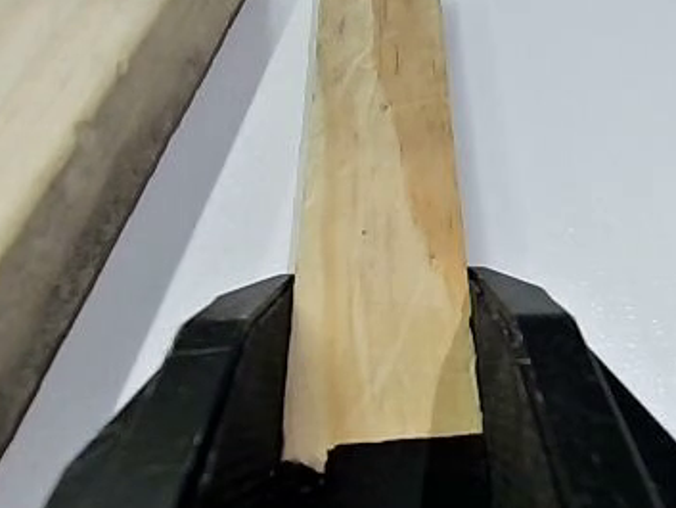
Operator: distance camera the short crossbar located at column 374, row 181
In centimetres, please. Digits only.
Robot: 10.4
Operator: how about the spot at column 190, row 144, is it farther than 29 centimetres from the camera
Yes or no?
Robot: no
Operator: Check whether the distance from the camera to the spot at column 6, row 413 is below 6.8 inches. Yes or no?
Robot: yes
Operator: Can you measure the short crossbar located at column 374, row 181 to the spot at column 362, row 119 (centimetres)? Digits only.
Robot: 1.5
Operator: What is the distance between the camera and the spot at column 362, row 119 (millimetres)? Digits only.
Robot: 111
